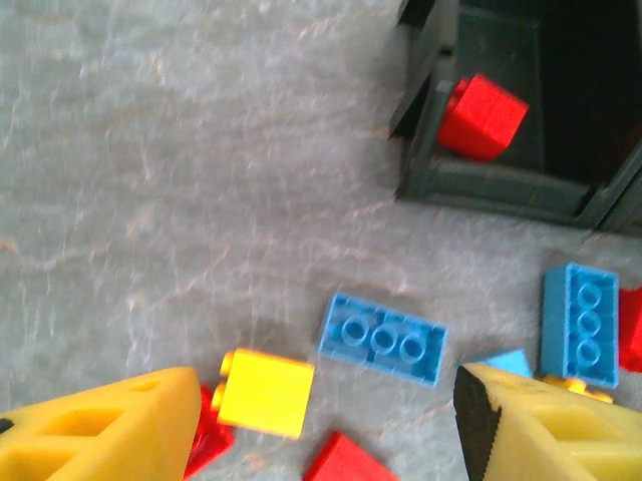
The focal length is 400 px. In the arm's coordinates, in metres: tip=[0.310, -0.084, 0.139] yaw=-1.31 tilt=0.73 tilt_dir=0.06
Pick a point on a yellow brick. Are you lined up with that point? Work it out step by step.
Yellow brick: pixel (264, 396)
Going straight down, the gripper lands at: (287, 368)
Gap right in the image ≈ -0.010 m
Gap up in the image ≈ -0.013 m
Image right, in the arm's axes = (cos(yaw), sin(yaw)) = (cos(-1.31), sin(-1.31)) = (0.258, -0.966)
Image up, in the arm's axes = (-sin(yaw), cos(yaw)) = (0.966, 0.258)
Move = gap right × image right + gap up × image up = -0.010 × (0.258, -0.966) + (-0.013) × (0.966, 0.258) = (-0.015, 0.006) m
Goal = tip + move = (0.310, -0.084) + (-0.015, 0.006) = (0.295, -0.078) m
Distance to move = √((-0.015)² + 0.006²) = 0.016 m
Lined up (within 0.02 m)? 0.016 < 0.02, so yes
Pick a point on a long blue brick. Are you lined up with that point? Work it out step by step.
Long blue brick: pixel (364, 333)
Going straight down, the gripper lands at: (287, 368)
Gap right in the image ≈ 0.041 m
Gap up in the image ≈ 0.016 m
Image right, in the arm's axes = (cos(yaw), sin(yaw)) = (cos(-1.31), sin(-1.31)) = (0.258, -0.966)
Image up, in the arm's axes = (-sin(yaw), cos(yaw)) = (0.966, 0.258)
Move = gap right × image right + gap up × image up = 0.041 × (0.258, -0.966) + 0.016 × (0.966, 0.258) = (0.026, -0.035) m
Goal = tip + move = (0.310, -0.084) + (0.026, -0.035) = (0.336, -0.119) m
Distance to move = √(0.026² + (-0.035)²) = 0.044 m
Lined up (within 0.02 m)? 0.044 ≥ 0.02, so no
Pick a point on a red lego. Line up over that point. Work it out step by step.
Red lego: pixel (485, 115)
Going straight down, the gripper lands at: (287, 368)
Gap right in the image ≈ 0.115 m
Gap up in the image ≈ 0.140 m
Image right, in the arm's axes = (cos(yaw), sin(yaw)) = (cos(-1.31), sin(-1.31)) = (0.258, -0.966)
Image up, in the arm's axes = (-sin(yaw), cos(yaw)) = (0.966, 0.258)
Move = gap right × image right + gap up × image up = 0.115 × (0.258, -0.966) + 0.140 × (0.966, 0.258) = (0.165, -0.075) m
Goal = tip + move = (0.310, -0.084) + (0.165, -0.075) = (0.475, -0.159) m
Distance to move = √(0.165² + (-0.075)²) = 0.181 m
Lined up before moving (within 0.02 m)? 0.181 ≥ 0.02, so no
